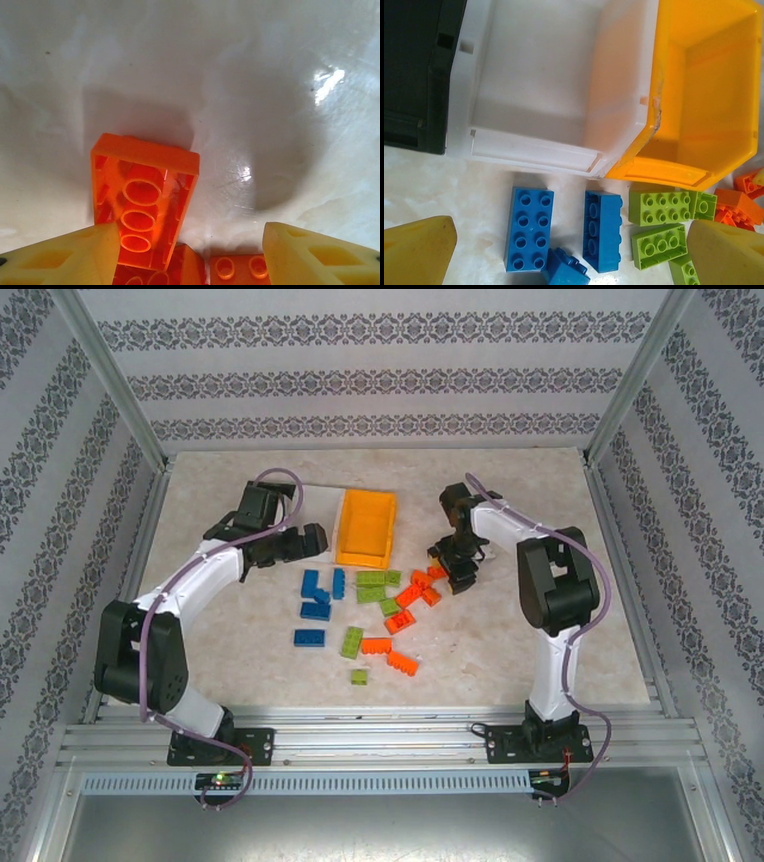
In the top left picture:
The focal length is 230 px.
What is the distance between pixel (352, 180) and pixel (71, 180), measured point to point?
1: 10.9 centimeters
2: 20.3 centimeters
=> 1
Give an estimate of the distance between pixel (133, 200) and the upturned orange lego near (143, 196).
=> 0.4 centimeters
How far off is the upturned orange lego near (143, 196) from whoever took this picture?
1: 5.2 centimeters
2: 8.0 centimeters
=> 2
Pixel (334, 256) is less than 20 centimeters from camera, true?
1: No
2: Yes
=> 2
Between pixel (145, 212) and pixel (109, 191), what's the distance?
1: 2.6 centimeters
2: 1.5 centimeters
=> 2
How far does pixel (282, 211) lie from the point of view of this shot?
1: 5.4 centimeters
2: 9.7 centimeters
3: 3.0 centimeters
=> 2
